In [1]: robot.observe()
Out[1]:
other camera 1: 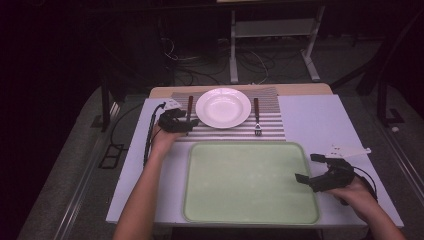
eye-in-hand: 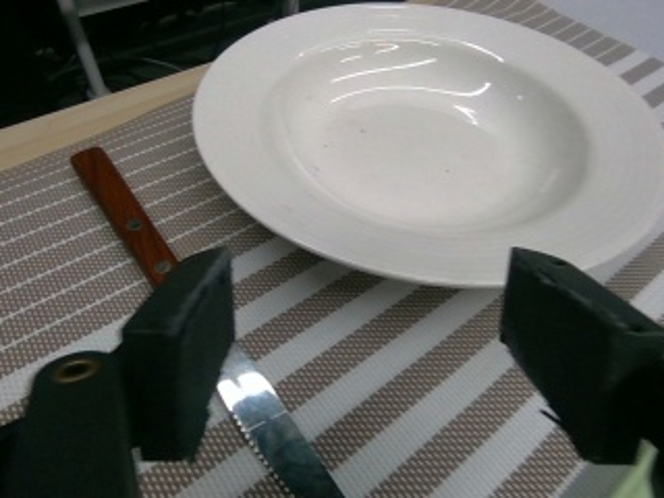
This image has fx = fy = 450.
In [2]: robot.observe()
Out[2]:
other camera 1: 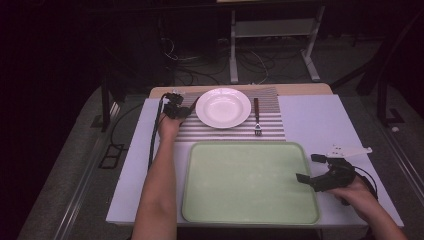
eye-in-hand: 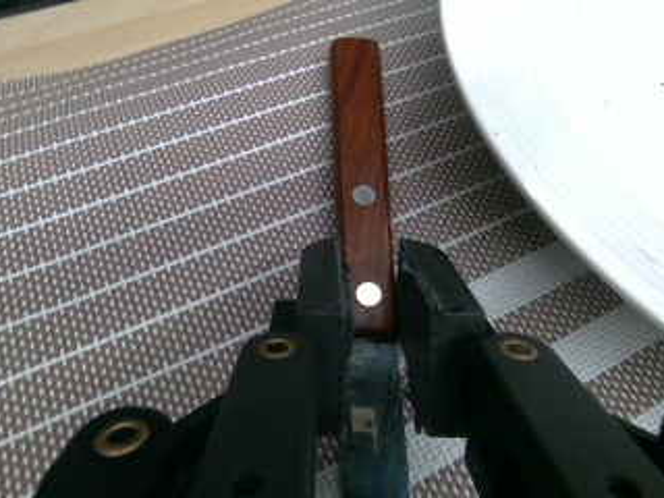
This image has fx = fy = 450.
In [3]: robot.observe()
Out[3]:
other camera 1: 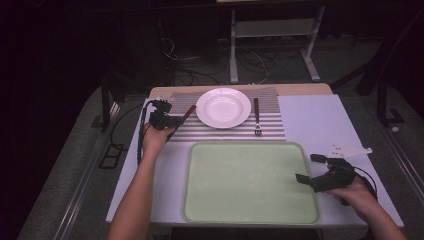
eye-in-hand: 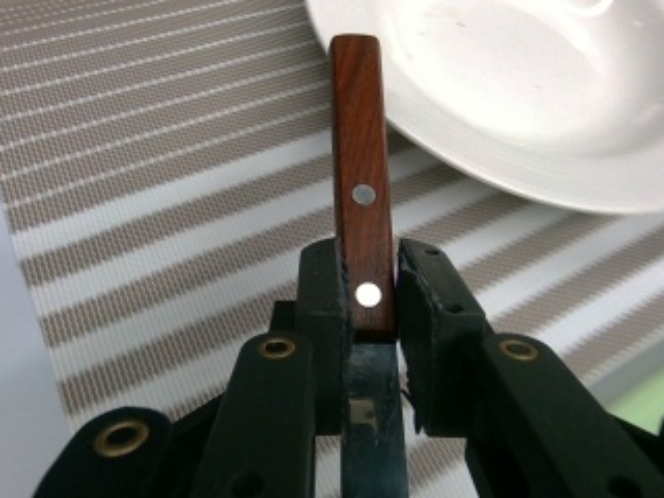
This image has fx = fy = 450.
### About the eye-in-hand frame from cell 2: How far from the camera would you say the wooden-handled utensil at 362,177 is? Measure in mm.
104 millimetres

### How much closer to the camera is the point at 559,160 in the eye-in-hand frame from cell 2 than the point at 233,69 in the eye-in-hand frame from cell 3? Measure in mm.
104 millimetres

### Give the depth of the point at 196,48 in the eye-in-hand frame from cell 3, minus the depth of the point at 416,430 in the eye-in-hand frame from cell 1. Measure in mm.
55 millimetres

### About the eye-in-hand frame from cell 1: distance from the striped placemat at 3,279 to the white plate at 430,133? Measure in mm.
205 millimetres

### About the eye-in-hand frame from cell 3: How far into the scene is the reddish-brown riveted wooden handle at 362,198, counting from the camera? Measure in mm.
100 millimetres

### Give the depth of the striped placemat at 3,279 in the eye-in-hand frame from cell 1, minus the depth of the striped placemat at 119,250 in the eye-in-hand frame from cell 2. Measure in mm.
61 millimetres

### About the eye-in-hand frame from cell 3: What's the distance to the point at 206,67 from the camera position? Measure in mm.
198 millimetres

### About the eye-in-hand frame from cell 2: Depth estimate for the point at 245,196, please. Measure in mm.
125 millimetres

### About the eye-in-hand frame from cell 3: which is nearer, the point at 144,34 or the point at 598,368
the point at 598,368

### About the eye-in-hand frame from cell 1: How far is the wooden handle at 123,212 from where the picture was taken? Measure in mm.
192 millimetres

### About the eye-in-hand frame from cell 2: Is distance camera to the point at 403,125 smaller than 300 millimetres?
yes

